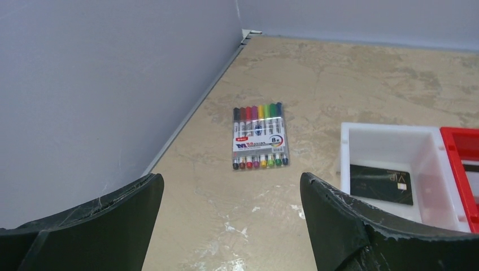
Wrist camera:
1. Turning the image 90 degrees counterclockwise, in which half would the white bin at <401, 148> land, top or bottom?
top
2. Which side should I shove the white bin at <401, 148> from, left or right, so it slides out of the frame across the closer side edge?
left
